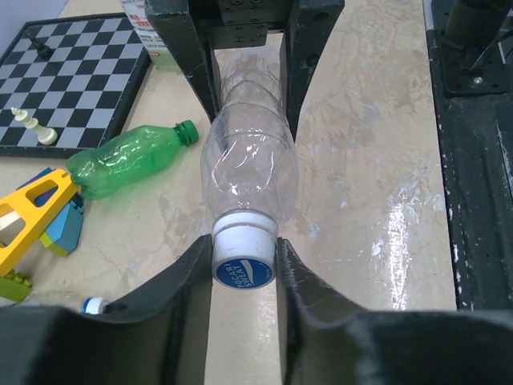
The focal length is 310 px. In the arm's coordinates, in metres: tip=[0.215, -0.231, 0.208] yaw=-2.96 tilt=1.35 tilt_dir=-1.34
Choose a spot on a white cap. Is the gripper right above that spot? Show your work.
White cap: at (244, 234)
Spot straight below the gripper: (244, 246)
Offset right in the image ≈ 0.004 m
Offset up in the image ≈ 0.000 m
Image right, in the arm's axes = (cos(yaw), sin(yaw)) = (cos(-2.96), sin(-2.96)) = (-0.984, -0.181)
Image up, in the arm's axes = (-sin(yaw), cos(yaw)) = (0.181, -0.984)
Move = offset right × image right + offset up × image up = 0.004 × (-0.984, -0.181) + 0.000 × (0.181, -0.984) = (-0.004, -0.001) m
New position = tip + move = (0.215, -0.231) + (-0.004, -0.001) = (0.211, -0.232) m
Distance to move = √((-0.004)² + (-0.001)²) = 0.004 m
Lined up (within 0.02 m)? 0.004 < 0.02, so yes
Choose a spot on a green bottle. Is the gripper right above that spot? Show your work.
Green bottle: at (145, 150)
Spot straight below the gripper: (244, 246)
Offset right in the image ≈ -0.165 m
Offset up in the image ≈ 0.184 m
Image right, in the arm's axes = (cos(yaw), sin(yaw)) = (cos(-2.96), sin(-2.96)) = (-0.984, -0.181)
Image up, in the arm's axes = (-sin(yaw), cos(yaw)) = (0.181, -0.984)
Move = offset right × image right + offset up × image up = -0.165 × (-0.984, -0.181) + 0.184 × (0.181, -0.984) = (0.196, -0.151) m
New position = tip + move = (0.215, -0.231) + (0.196, -0.151) = (0.411, -0.382) m
Distance to move = √(0.196² + (-0.151)²) = 0.247 m
Lined up (within 0.02 m)? 0.247 ≥ 0.02, so no
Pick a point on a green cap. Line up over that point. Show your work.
Green cap: at (186, 130)
Spot straight below the gripper: (244, 246)
Offset right in the image ≈ -0.122 m
Offset up in the image ≈ 0.221 m
Image right, in the arm's axes = (cos(yaw), sin(yaw)) = (cos(-2.96), sin(-2.96)) = (-0.984, -0.181)
Image up, in the arm's axes = (-sin(yaw), cos(yaw)) = (0.181, -0.984)
Move = offset right × image right + offset up × image up = -0.122 × (-0.984, -0.181) + 0.221 × (0.181, -0.984) = (0.160, -0.195) m
New position = tip + move = (0.215, -0.231) + (0.160, -0.195) = (0.375, -0.426) m
Distance to move = √(0.160² + (-0.195)²) = 0.252 m
Lined up before moving (within 0.02 m)? 0.252 ≥ 0.02, so no
